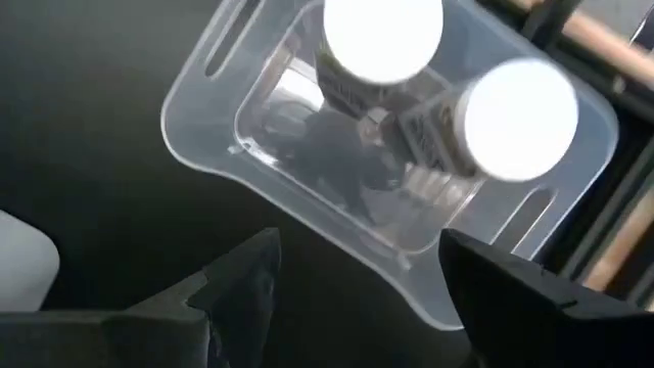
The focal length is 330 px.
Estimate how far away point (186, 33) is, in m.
0.220
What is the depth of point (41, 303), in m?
0.235
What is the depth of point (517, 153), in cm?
12.9
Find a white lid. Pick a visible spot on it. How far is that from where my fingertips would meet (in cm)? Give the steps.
Where the fingertips would meet: pixel (365, 245), depth ≈ 10.9 cm
White lid: pixel (382, 32), depth ≈ 12.2 cm
Forward = object depth - fingertip depth = 12.2 - 10.9 = 1.3 cm
Right of the fingertips ≈ 0.8 cm
Down from the fingertips ≈ -7.6 cm
Total distance = √(forward² + right² + down²) = √(1.3² + 0.8² + (-7.6)²) = 7.8 cm
